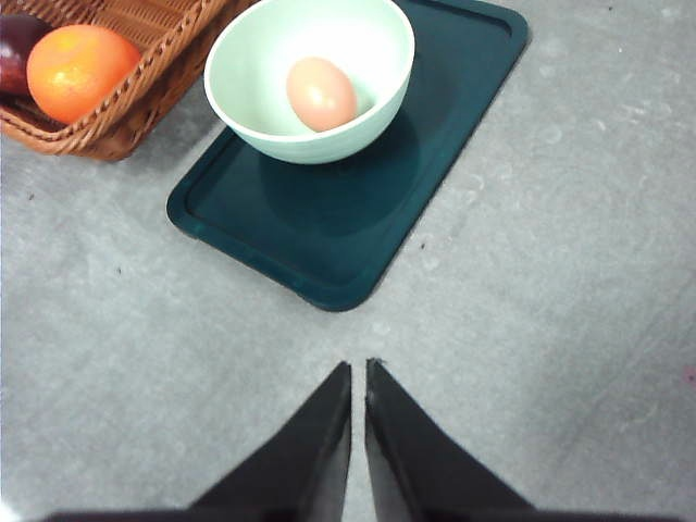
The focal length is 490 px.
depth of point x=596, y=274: 11.2 inches.
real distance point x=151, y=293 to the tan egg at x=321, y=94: 6.7 inches.
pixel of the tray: x=358, y=207
